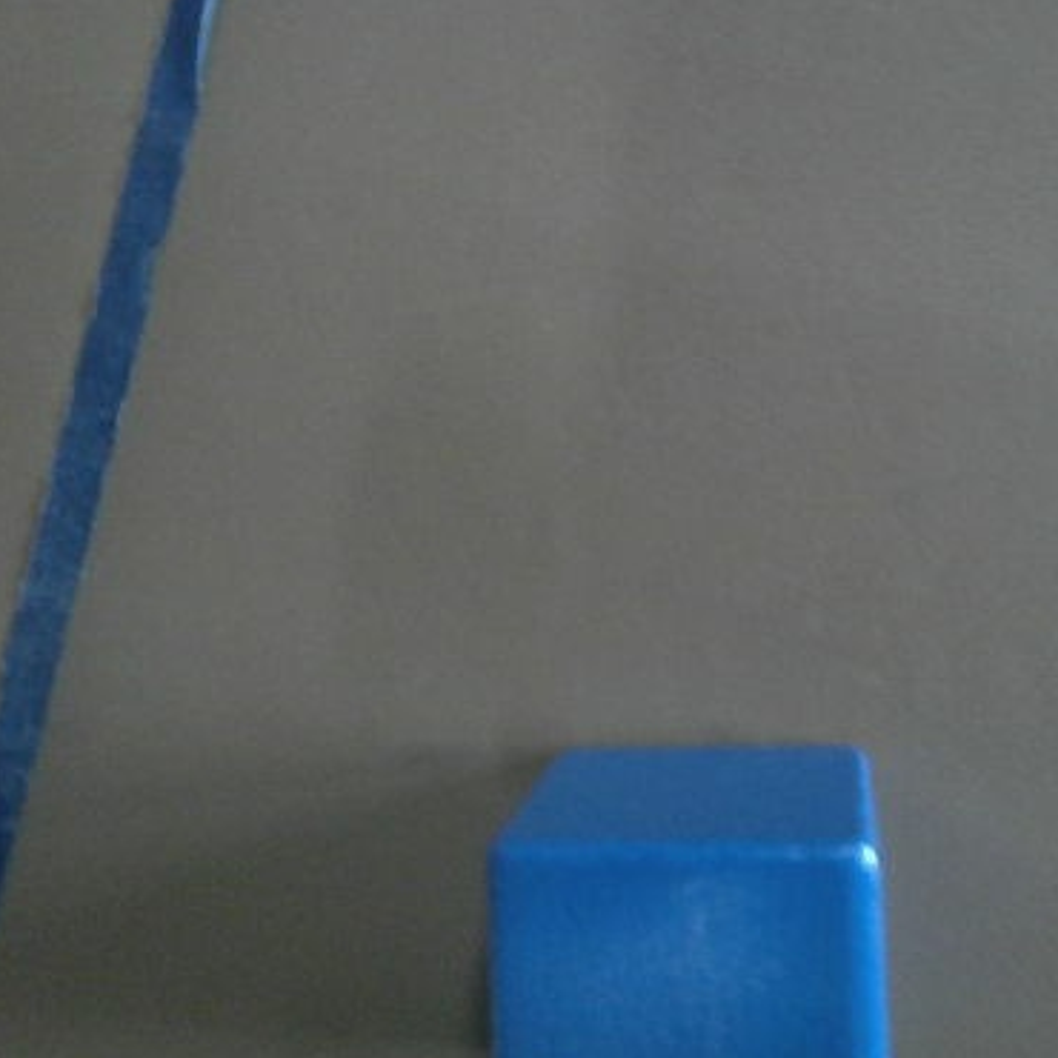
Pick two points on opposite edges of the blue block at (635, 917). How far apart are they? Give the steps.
Real size ≈ 5.0 cm
Edge pixels: (493, 917), (879, 917)
Size in pixels = 879 - 493 = 386 px
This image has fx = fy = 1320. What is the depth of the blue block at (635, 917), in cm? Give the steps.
Depth = focal length · real size / size in pixels = 1320 · 5.0 / 386 = 17.1 cm
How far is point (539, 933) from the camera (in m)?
0.171
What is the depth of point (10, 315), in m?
0.227
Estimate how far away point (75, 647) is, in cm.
22.5
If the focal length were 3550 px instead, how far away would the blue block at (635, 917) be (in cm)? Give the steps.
Depth = focal length · real size / size in pixels = 3550 · 5.0 / 386 = 46.0 cm
